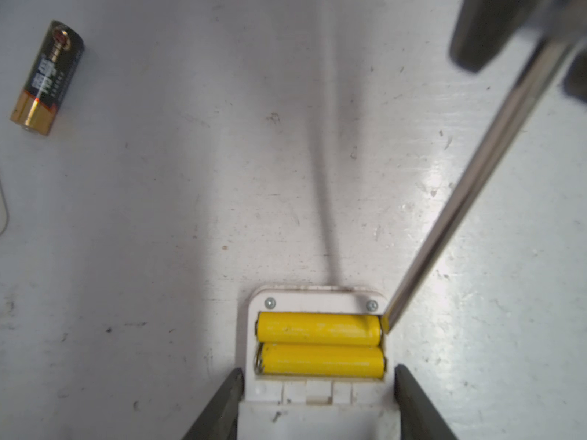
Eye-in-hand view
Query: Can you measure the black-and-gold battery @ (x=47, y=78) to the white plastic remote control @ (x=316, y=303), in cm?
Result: 13.9 centimeters
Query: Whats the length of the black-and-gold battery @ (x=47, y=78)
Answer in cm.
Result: 4.3 centimeters
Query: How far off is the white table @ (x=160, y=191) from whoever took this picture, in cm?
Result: 10.3 centimeters
